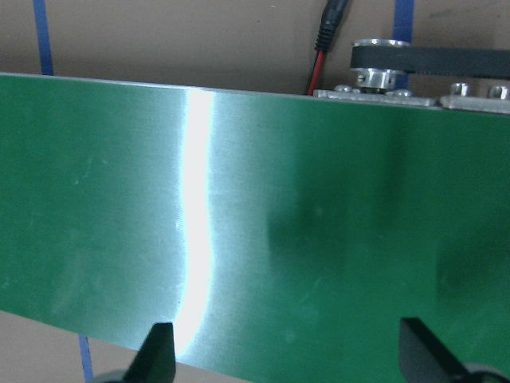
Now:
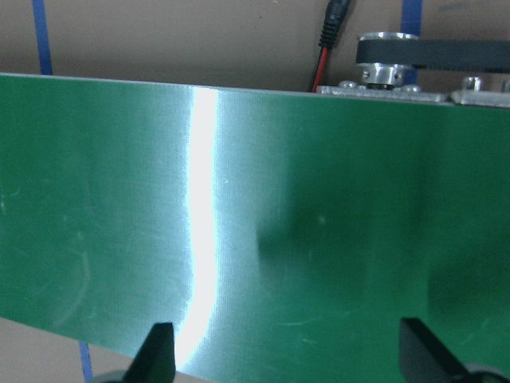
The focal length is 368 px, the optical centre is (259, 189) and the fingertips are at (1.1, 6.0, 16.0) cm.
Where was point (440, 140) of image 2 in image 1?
[430, 141]
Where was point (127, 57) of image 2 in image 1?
[126, 57]
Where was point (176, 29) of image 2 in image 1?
[175, 32]
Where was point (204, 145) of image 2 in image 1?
[201, 145]
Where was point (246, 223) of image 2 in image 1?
[243, 218]
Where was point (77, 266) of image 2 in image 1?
[72, 259]
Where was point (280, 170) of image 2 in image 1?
[277, 168]
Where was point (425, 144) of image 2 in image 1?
[416, 145]
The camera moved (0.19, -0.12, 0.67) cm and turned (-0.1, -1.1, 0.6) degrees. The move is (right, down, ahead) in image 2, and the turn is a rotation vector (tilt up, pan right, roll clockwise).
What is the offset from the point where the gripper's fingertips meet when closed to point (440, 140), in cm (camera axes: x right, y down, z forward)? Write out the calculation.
Match in image 1: (430, 141)
Lens distortion: small
Without the rotation = (430, 141) rotated by (0.1, 1.1, -0.6) degrees = (438, 138)
Disparity in x = 438 - 440 = -2 px, too small to triangulate
Depth by eye ~ 14.4 cm
Right of the camera = (x - centre x) * depth / focal length = (440 - 259) * 14.4 / 368 = 7.1 cm
Down from the camera = (y - centre y) * depth / focal length = (140 - 189) * 14.4 / 368 = -1.9 cm
From the fingertips = (right, down, depth) - fingertips = (7.1, -1.9, 14.4) - (1.1, 6.0, 16.0) = (6.0, -7.9, -1.6) cm
Between the fingers? no
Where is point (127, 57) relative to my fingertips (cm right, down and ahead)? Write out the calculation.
Match in image 1: (126, 57)
Lens distortion: small
Without the rotation = (126, 57) rotated by (0.1, 1.1, -0.6) degrees = (132, 59)
Disparity in x = 132 - 127 = 5 px, too small to triangulate
Depth by eye ~ 24.6 cm
Right of the camera = (x - centre x) * depth / focal length = (127 - 259) * 24.6 / 368 = -8.8 cm
Down from the camera = (y - centre y) * depth / focal length = (57 - 189) * 24.6 / 368 = -8.8 cm
From the fingertips = (right, down, depth) - fingertips = (-8.8, -8.8, 24.6) - (1.1, 6.0, 16.0) = (-9.9, -14.8, 8.6) cm
Between the fingers? no
